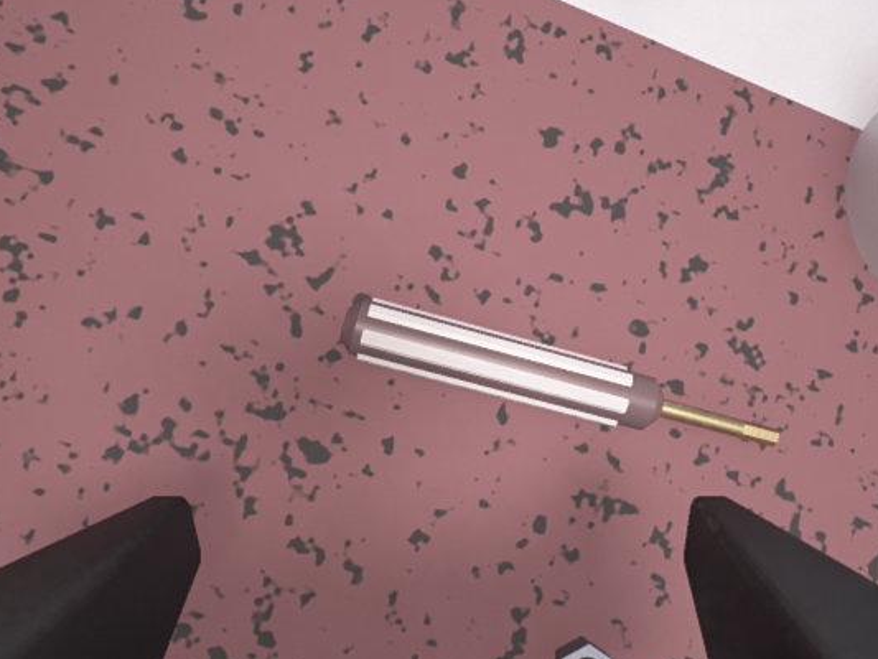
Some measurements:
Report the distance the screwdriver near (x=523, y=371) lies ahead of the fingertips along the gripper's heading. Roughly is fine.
About 5 centimeters

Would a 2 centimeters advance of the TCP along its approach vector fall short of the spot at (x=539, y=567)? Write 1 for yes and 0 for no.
1

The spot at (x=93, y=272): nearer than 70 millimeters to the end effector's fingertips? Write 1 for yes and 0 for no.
0

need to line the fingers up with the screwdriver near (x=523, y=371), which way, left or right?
Right

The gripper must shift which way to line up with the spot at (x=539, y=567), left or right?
Right

